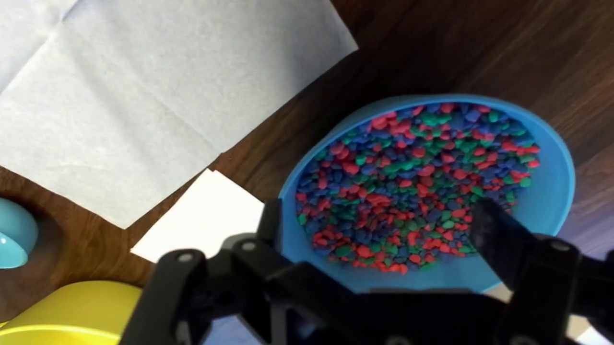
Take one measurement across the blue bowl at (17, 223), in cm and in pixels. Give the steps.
Real size ≈ 4.6 cm
Edges: (19, 205), (19, 266)
Size in the image = 266 - 205 = 61 px
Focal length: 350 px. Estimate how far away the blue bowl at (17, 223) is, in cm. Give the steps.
Distance = focal length · real size / size in the image = 350 · 4.6 / 61 = 26.4 cm
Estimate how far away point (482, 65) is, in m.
0.220
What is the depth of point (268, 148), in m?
0.252
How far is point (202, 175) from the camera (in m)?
0.263
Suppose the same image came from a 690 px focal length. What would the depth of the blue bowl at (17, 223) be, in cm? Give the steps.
Distance = focal length · real size / size in the image = 690 · 4.6 / 61 = 52.0 cm
